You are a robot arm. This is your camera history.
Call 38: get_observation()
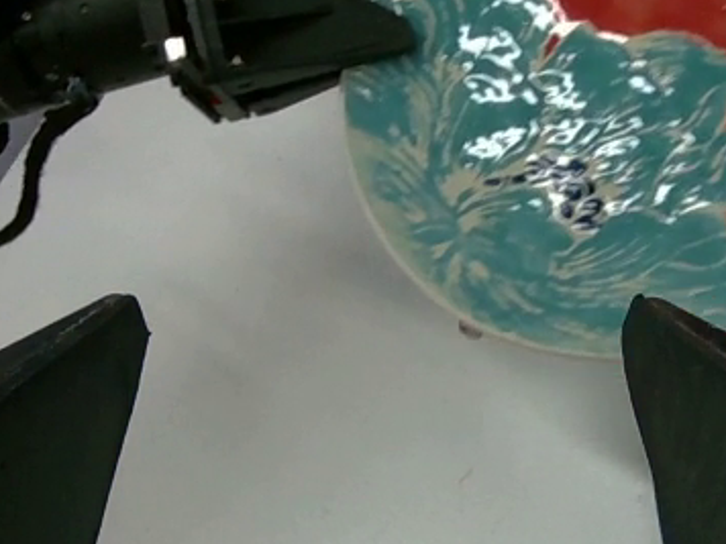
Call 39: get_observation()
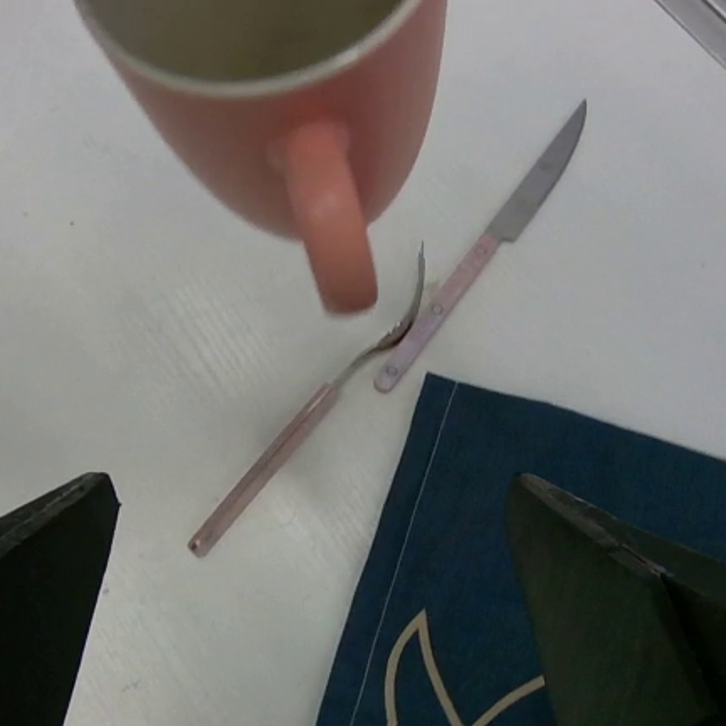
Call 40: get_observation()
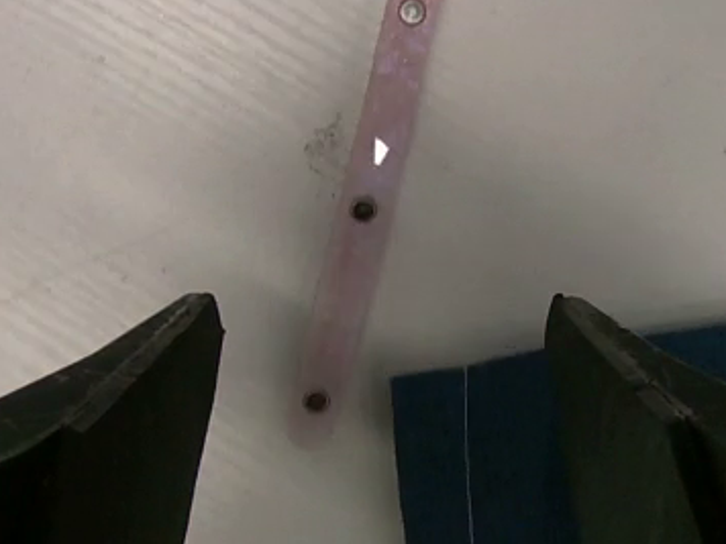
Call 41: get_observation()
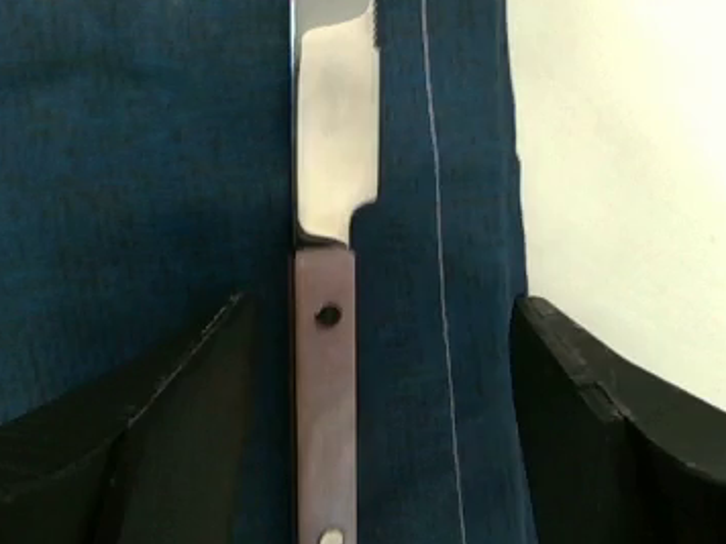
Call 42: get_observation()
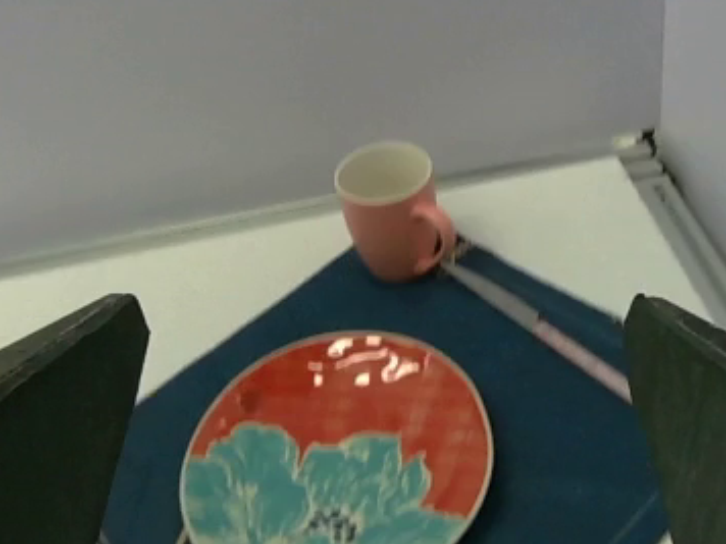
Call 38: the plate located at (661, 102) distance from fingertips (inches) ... 7.3
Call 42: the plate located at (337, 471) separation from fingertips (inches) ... 17.5
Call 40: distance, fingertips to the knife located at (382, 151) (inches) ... 1.9
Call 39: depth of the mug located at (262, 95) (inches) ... 5.0
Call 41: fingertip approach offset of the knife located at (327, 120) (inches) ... 1.1
